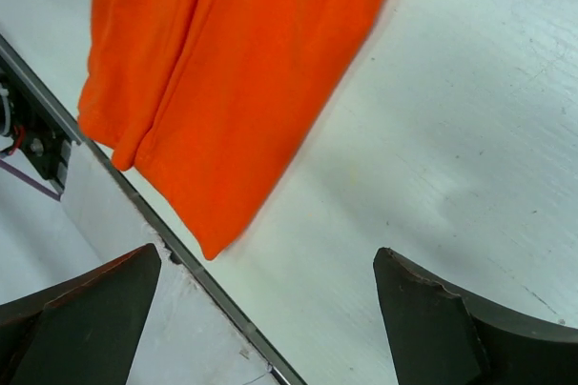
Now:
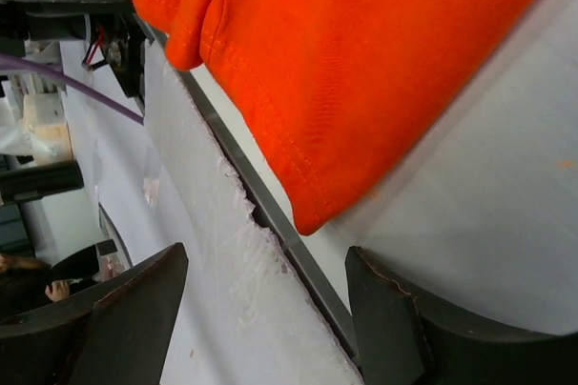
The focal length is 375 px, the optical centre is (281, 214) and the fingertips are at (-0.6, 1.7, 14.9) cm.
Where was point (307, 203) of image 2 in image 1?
[211, 241]
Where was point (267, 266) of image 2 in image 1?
[182, 289]
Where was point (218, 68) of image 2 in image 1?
[147, 170]
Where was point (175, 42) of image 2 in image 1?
[118, 156]
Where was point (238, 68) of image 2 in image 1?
[162, 170]
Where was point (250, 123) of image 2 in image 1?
[171, 202]
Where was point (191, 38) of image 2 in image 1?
[130, 154]
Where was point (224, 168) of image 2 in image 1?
[147, 229]
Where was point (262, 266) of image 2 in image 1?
[178, 290]
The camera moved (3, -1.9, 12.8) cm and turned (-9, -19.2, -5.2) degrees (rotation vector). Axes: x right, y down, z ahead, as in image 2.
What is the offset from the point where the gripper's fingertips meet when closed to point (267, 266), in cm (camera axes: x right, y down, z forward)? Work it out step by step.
Match in image 1: (182, 289)
Lens distortion: small
Corrected for the turn = (182, 289) rotated by (9, 19.2, 5.2) degrees = (307, 224)
Parallax in y = 224 - 266 = -42 px
Pixels from centre = 224 - 214 = 10 px
Depth = (focal length * move down - pixels from centre * move ahead) / parallax = (375 * (-1.9) - 10 * 12.8) / (-42) = (-712.5 - 128) / (-42) = -840.5 / (-42) = 20.0 cm
Right of the camera = (x - centre x) * depth / focal length = (267 - 281) * 20.0 / 375 = -0.7 cm
Down from the camera = (y - centre y) * depth / focal length = (266 - 214) * 20.0 / 375 = 2.8 cm
Offset = (right, down, depth) - fingertips = (-0.7, 2.8, 20.0) - (-0.6, 1.7, 14.9) = (-0.1, 1.1, 5.1) cm
Would closing now pinch that exact spot? no
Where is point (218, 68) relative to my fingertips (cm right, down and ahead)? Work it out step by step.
Match in image 1: (147, 170)
Lens distortion: small
Corrected for the turn = (147, 170) rotated by (9, 19.2, 5.2) degrees = (283, 106)
Parallax in x = 283 - 218 = 65 px
Pixels from centre = 283 - 281 = 2 px
Depth = (focal length * move right - pixels from centre * move ahead) / parallax = (375 * 3 - 2 * 12.8) / 65 = (1125 - 25.6) / 65 = 1099.4 / 65 = 16.9 cm
Right of the camera = (x - centre x) * depth / focal length = (218 - 281) * 16.9 / 375 = -2.8 cm
Down from the camera = (y - centre y) * depth / focal length = (68 - 214) * 16.9 / 375 = -6.6 cm
Offset = (right, down, depth) - fingertips = (-2.8, -6.6, 16.9) - (-0.6, 1.7, 14.9) = (-2.2, -8.3, 2.0) cm
Would closing now pinch that exact spot? no
